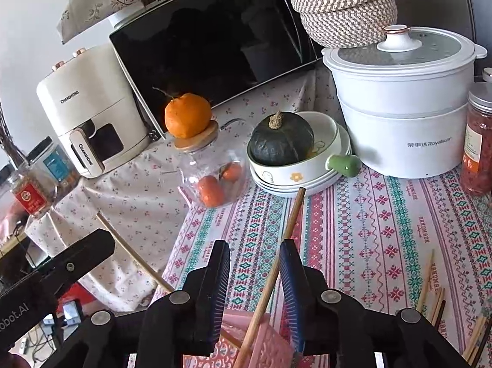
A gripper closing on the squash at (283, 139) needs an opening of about 96 millimetres.
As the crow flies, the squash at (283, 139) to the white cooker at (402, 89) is 181 millimetres.
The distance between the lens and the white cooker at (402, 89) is 250 millimetres.
